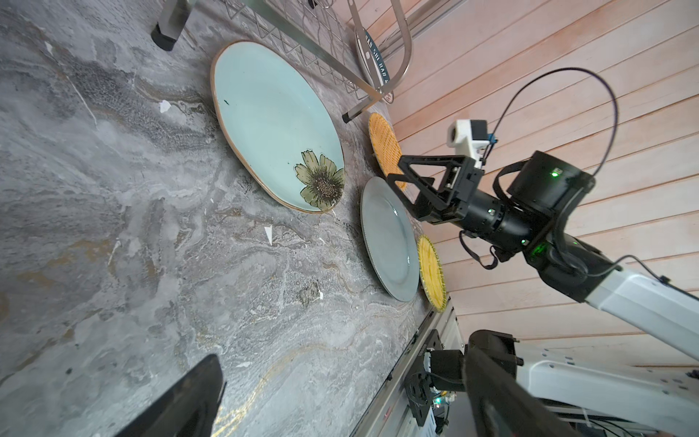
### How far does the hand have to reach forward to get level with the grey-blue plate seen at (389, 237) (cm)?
35.2 cm.

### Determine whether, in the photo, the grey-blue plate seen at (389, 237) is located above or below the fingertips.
Above.

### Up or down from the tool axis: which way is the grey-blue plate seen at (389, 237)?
Down.

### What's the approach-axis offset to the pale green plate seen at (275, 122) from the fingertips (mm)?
250 mm.

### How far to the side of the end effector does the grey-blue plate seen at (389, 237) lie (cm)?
9.1 cm right.

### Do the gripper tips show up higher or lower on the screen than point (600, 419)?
Higher.

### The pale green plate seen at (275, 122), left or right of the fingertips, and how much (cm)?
8.1 cm left.

